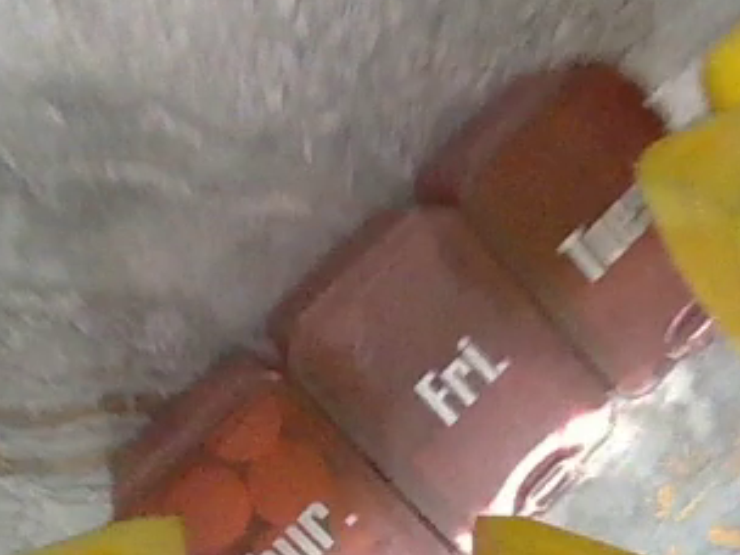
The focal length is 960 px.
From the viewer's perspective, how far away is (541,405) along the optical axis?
12.3cm

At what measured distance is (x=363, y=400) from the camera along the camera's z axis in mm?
117

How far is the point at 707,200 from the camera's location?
0.090m

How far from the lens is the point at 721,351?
0.515ft

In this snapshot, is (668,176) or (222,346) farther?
(222,346)

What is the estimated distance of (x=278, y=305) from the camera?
13.4 cm

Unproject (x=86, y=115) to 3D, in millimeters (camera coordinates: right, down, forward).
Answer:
(-37, -21, 123)

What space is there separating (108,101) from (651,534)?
0.351ft

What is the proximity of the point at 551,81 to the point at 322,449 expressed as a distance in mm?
55

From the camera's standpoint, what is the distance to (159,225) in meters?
0.128

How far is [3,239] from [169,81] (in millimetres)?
30

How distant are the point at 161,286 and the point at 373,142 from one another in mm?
36

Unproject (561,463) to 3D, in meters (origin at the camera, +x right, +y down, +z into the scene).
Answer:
(0.024, 0.024, 0.125)

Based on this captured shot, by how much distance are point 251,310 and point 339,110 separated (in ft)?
0.100

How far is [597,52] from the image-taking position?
144 mm

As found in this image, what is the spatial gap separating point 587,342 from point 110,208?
2.54 inches

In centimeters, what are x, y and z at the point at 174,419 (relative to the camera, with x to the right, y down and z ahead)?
(-2.5, 1.8, 12.4)

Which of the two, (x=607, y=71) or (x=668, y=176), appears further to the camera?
(x=607, y=71)

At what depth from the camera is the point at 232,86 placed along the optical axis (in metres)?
0.128

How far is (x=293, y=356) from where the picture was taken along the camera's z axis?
0.385 ft

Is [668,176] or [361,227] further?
[361,227]
